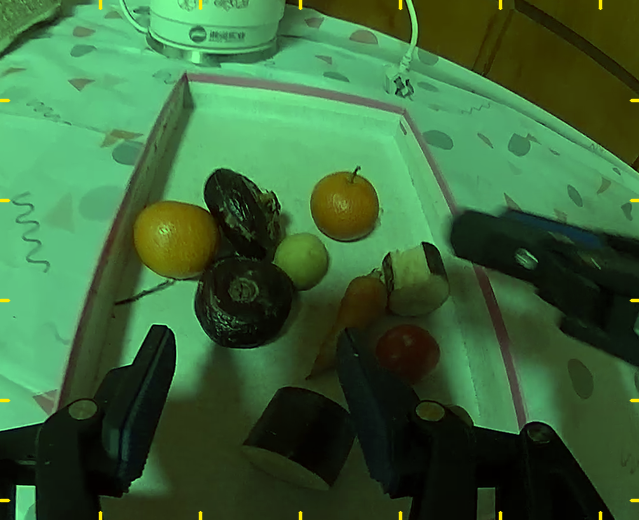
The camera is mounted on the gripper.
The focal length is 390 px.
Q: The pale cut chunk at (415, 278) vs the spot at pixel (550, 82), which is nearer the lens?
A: pale cut chunk at (415, 278)
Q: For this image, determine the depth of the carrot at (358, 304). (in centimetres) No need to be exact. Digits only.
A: 18
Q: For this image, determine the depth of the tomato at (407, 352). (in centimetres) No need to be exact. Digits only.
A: 17
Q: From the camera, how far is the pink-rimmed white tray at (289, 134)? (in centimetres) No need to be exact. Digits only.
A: 29
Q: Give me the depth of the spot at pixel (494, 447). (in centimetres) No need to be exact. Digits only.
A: 7
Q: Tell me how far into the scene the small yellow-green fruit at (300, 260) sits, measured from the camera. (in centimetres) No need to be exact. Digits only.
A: 19
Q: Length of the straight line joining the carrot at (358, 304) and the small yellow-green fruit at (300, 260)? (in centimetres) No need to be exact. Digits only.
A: 3
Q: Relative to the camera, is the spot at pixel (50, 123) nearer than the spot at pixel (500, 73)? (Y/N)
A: Y
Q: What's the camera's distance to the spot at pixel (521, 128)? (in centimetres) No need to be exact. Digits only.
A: 47
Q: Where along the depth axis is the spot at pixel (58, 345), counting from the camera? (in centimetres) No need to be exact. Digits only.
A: 14
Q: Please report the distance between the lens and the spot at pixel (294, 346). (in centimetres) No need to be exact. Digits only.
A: 18
